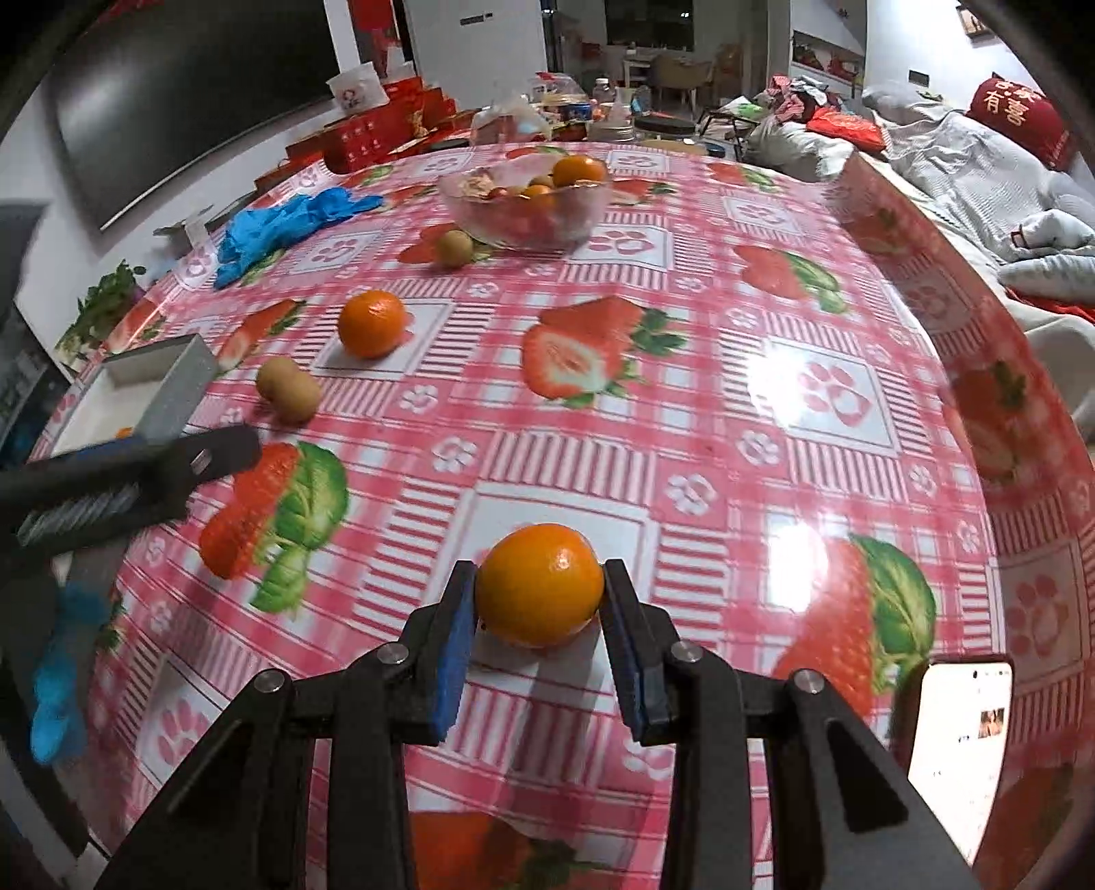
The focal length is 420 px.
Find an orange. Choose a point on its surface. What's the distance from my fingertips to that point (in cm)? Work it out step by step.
Where the fingertips would meet: at (540, 584), depth ≈ 12.9 cm
Orange: at (541, 582), depth ≈ 9.7 cm
Forward = object depth - fingertip depth = 9.7 - 12.9 = -3.2 cm
Right of the fingertips ≈ 0.0 cm
Down from the fingertips ≈ -1.0 cm
Total distance = √(forward² + right² + down²) = √((-3.2)² + 0.0² + (-1.0)²) = 3.4 cm
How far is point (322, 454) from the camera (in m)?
0.18
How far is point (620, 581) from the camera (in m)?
0.10
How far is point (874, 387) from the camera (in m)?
0.17
